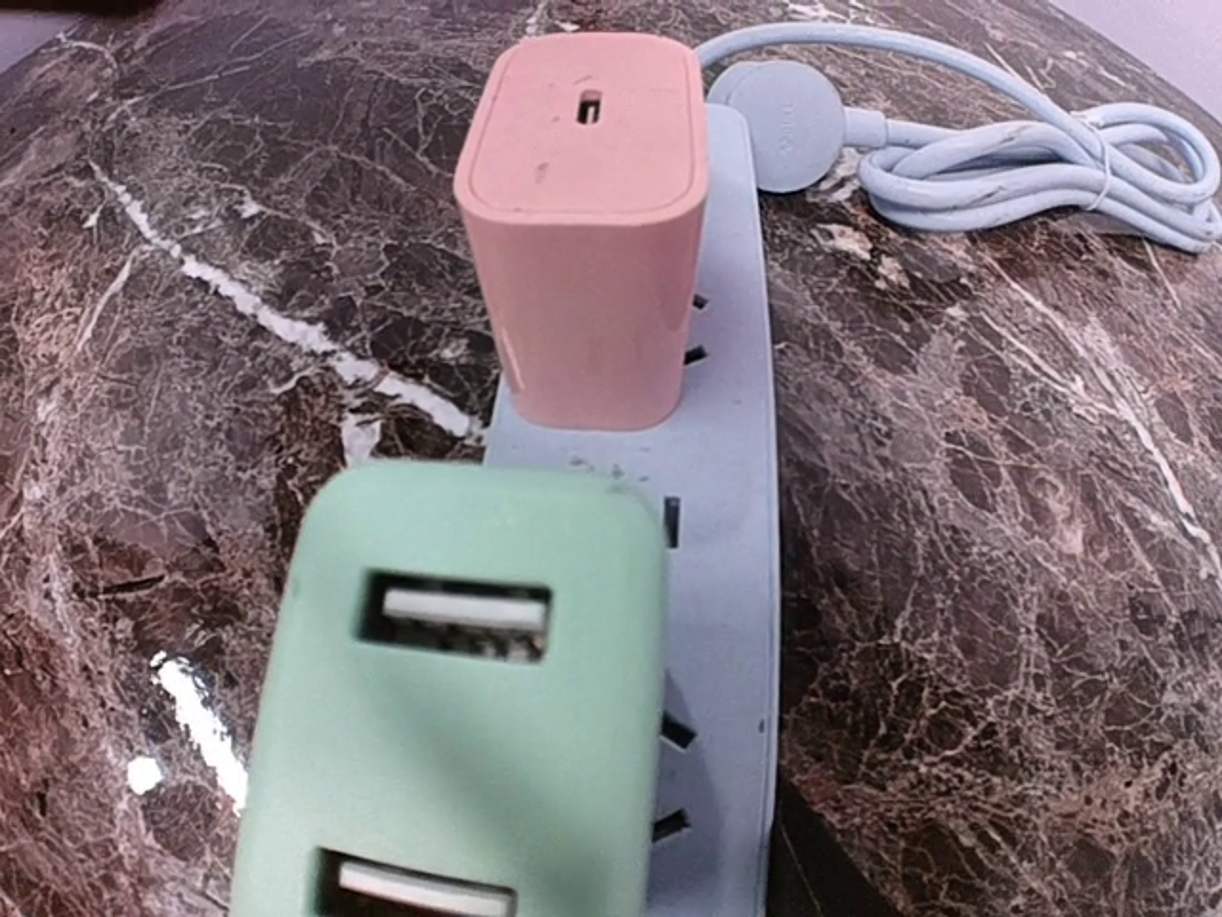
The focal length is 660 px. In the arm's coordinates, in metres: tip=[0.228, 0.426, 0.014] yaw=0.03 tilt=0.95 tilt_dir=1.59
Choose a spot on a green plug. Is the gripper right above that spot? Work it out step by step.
Green plug: pixel (459, 709)
Where the gripper would land: (596, 792)
Offset right in the picture ≈ -0.012 m
Offset up in the picture ≈ 0.006 m
Picture right, in the arm's axes = (cos(yaw), sin(yaw)) = (cos(0.03), sin(0.03)) = (1.000, 0.030)
Picture up, in the arm's axes = (-sin(yaw), cos(yaw)) = (-0.030, 1.000)
Move = offset right × picture right + offset up × picture up = -0.012 × (1.000, 0.030) + 0.006 × (-0.030, 1.000) = (-0.012, 0.006) m
Goal = tip + move = (0.228, 0.426) + (-0.012, 0.006) = (0.216, 0.432) m
Length of the move = √((-0.012)² + 0.006²) = 0.013 m
Lined up (within 0.02 m)? 0.013 < 0.02, so yes
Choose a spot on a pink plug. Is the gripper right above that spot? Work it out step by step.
Pink plug: pixel (583, 230)
Where the gripper would land: (596, 792)
Offset right in the picture ≈ -0.001 m
Offset up in the picture ≈ 0.052 m
Picture right, in the arm's axes = (cos(yaw), sin(yaw)) = (cos(0.03), sin(0.03)) = (1.000, 0.030)
Picture up, in the arm's axes = (-sin(yaw), cos(yaw)) = (-0.030, 1.000)
Move = offset right × picture right + offset up × picture up = -0.001 × (1.000, 0.030) + 0.052 × (-0.030, 1.000) = (-0.003, 0.052) m
Goal = tip + move = (0.228, 0.426) + (-0.003, 0.052) = (0.225, 0.478) m
Length of the move = √((-0.003)² + 0.052²) = 0.052 m
Lined up (within 0.02 m)? 0.052 ≥ 0.02, so no
